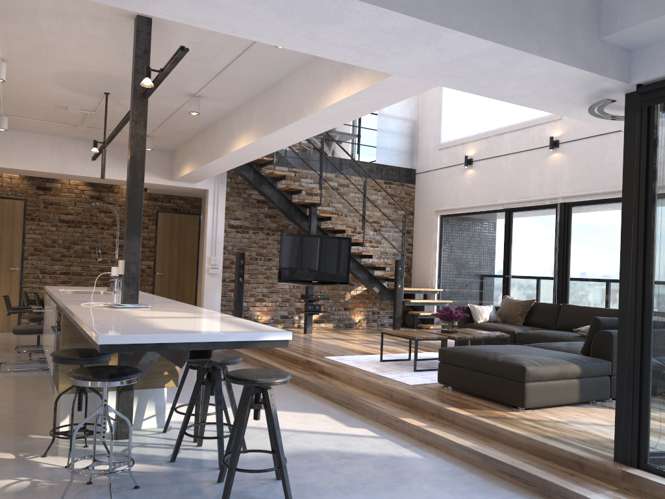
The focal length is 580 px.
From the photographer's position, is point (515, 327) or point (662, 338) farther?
point (515, 327)

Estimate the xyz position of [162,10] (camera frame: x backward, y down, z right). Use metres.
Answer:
(-2.42, -1.04, -0.72)

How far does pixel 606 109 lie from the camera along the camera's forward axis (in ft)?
11.6

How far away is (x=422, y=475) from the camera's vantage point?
3.42 metres

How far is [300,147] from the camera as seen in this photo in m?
8.58

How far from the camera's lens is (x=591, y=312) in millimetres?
6860

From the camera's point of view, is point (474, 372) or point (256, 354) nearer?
point (474, 372)

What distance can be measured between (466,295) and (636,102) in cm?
658

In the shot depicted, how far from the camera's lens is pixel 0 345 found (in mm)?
7734

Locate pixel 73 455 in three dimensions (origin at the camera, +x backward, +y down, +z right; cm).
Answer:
(-284, 97, -128)

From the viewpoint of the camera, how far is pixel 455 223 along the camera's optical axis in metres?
9.88

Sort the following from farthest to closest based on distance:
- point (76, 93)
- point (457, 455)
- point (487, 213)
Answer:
point (487, 213) > point (76, 93) > point (457, 455)

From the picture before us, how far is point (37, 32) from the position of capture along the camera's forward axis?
4.29 metres

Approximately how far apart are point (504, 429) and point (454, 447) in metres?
0.35

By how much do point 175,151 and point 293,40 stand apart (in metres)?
6.22

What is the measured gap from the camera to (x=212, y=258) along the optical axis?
8895 millimetres

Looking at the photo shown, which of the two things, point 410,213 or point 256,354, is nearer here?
point 256,354

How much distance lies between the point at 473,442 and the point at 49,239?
804cm

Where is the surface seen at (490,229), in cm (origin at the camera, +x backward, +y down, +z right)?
(-915, -46, 251)

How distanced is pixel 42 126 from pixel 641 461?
24.2ft

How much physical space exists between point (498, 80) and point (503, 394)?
7.93ft

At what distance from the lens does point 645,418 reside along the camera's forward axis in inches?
121

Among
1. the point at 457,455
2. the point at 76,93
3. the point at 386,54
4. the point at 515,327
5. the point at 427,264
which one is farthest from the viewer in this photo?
the point at 427,264
